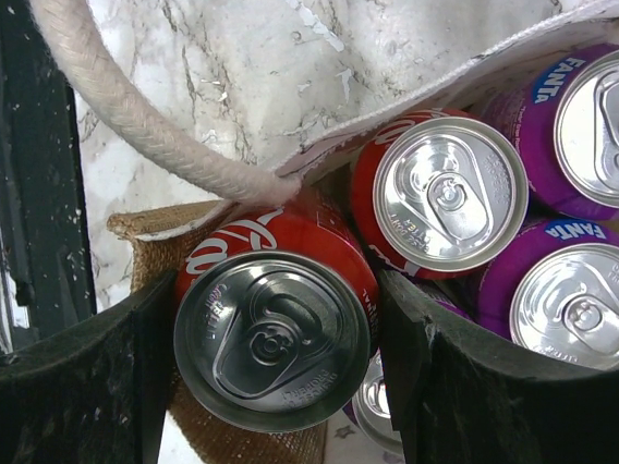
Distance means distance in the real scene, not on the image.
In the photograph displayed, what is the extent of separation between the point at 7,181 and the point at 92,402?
27.3 cm

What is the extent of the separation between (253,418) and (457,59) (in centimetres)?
22.8

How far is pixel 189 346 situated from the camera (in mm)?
115

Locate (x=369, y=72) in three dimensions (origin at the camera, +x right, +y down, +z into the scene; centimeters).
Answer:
(3.6, -9.6, 25.6)

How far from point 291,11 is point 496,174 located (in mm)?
172

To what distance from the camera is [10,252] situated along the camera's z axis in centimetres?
28.9

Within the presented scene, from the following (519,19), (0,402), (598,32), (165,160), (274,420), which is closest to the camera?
(0,402)

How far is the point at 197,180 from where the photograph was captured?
10.4 centimetres

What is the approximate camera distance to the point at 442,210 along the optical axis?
0.151 meters

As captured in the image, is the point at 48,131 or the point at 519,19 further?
the point at 48,131

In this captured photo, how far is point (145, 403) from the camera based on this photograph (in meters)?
0.103

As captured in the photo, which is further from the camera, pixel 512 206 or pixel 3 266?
pixel 3 266

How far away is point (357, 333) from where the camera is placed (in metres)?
0.115

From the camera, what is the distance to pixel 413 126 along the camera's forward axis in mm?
148

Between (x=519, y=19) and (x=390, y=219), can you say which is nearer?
(x=390, y=219)

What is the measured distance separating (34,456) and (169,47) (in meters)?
0.254

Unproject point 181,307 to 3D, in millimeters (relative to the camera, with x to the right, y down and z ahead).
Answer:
(-34, 20, 112)

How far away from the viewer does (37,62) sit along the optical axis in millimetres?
270

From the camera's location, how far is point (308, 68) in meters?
0.258

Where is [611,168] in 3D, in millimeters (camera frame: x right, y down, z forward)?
(103, -22, 147)

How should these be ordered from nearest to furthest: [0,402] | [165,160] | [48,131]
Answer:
[0,402] < [165,160] < [48,131]

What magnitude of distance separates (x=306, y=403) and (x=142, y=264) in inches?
2.40

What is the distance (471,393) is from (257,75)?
0.768 feet
